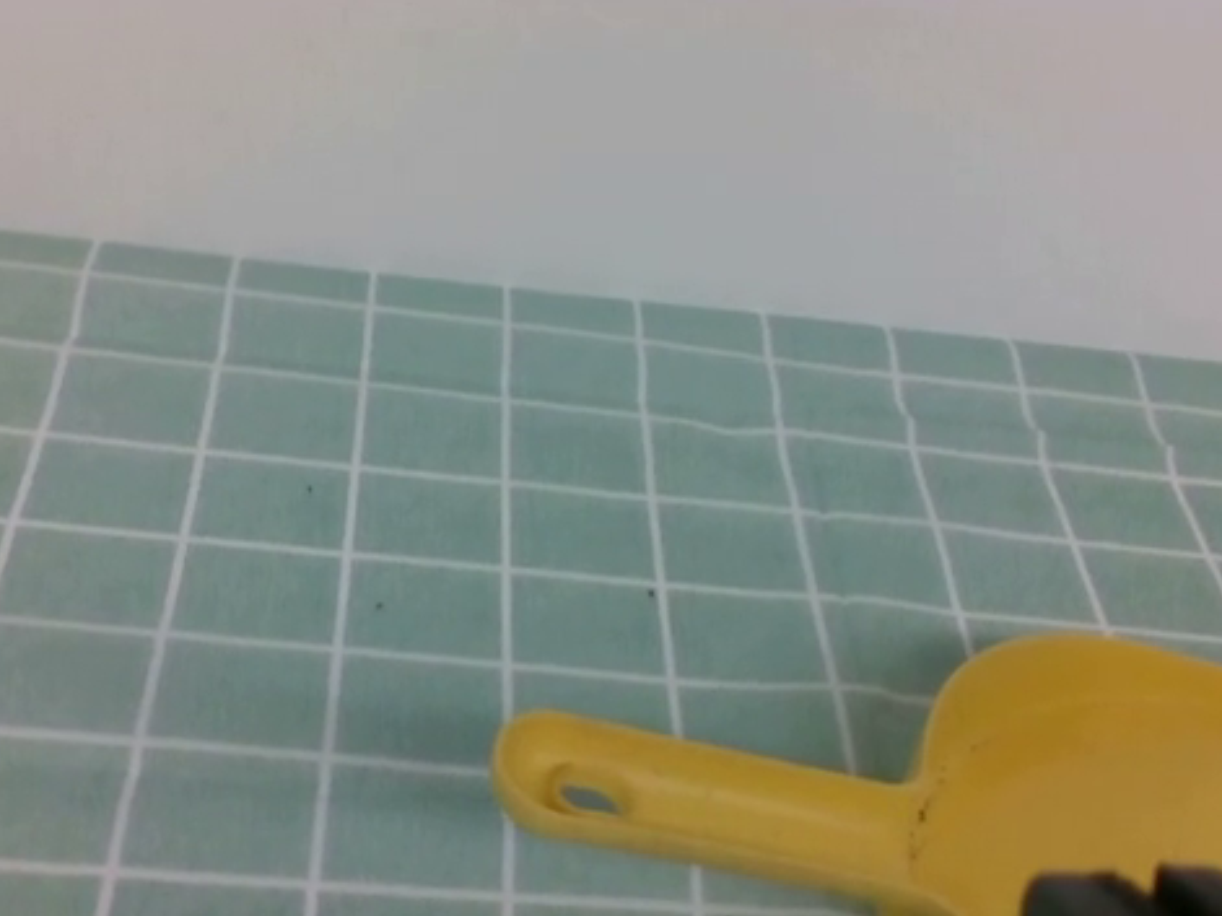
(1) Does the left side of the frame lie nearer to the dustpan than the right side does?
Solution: no
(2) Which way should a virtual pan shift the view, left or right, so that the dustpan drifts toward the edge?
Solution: left
